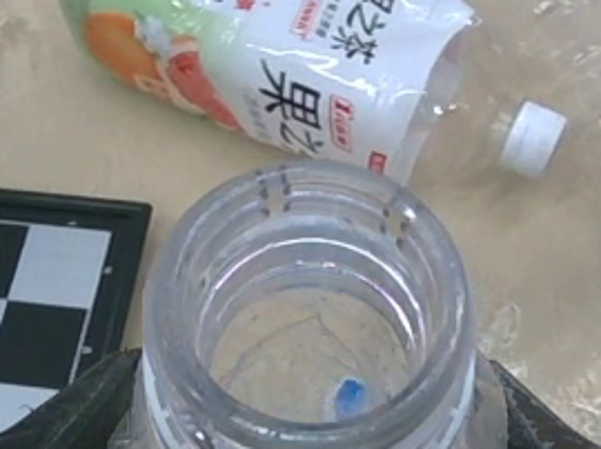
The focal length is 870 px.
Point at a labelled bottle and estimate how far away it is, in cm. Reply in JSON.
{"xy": [272, 50], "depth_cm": 35.0}
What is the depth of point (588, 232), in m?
0.394
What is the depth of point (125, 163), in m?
0.412
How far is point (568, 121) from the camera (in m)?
0.376
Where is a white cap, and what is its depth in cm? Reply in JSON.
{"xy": [528, 138], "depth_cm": 35.9}
